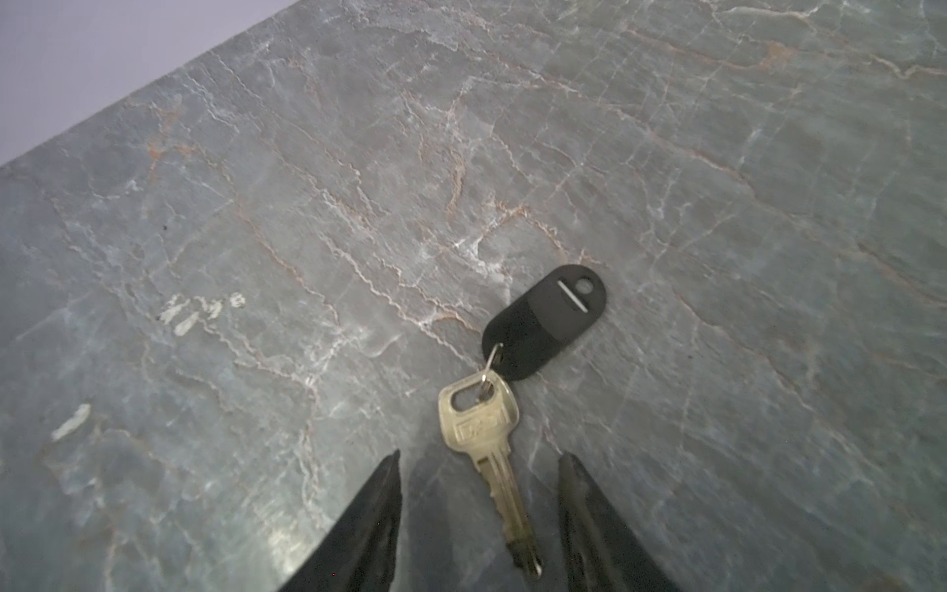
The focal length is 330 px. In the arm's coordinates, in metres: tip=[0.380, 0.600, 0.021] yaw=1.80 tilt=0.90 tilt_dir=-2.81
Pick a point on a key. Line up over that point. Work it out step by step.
Key: at (475, 430)
Spot straight below the gripper: (477, 472)
Offset right in the image ~ -0.001 m
Offset up in the image ~ 0.012 m
Image right, in the arm's axes = (cos(yaw), sin(yaw)) = (cos(1.80), sin(1.80)) = (-0.227, 0.974)
Image up, in the arm's axes = (-sin(yaw), cos(yaw)) = (-0.974, -0.227)
Move = offset right * image right + offset up * image up = -0.001 * (-0.227, 0.974) + 0.012 * (-0.974, -0.227) = (-0.011, -0.004) m
Target = tip + move = (0.380, 0.600) + (-0.011, -0.004) = (0.369, 0.596) m
Distance to move = sqrt((-0.011)**2 + (-0.004)**2) = 0.012 m
Lined up to begin with (within 0.02 m)? 0.012 < 0.02, so yes
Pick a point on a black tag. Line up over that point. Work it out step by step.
Black tag: at (537, 325)
Spot straight below the gripper: (477, 472)
Offset right in the image ~ 0.021 m
Offset up in the image ~ 0.042 m
Image right, in the arm's axes = (cos(yaw), sin(yaw)) = (cos(1.80), sin(1.80)) = (-0.227, 0.974)
Image up, in the arm's axes = (-sin(yaw), cos(yaw)) = (-0.974, -0.227)
Move = offset right * image right + offset up * image up = 0.021 * (-0.227, 0.974) + 0.042 * (-0.974, -0.227) = (-0.046, 0.011) m
Target = tip + move = (0.380, 0.600) + (-0.046, 0.011) = (0.334, 0.611) m
Distance to move = sqrt((-0.046)**2 + 0.011**2) = 0.047 m
Lined up to begin with (within 0.02 m)? 0.047 >= 0.02, so no
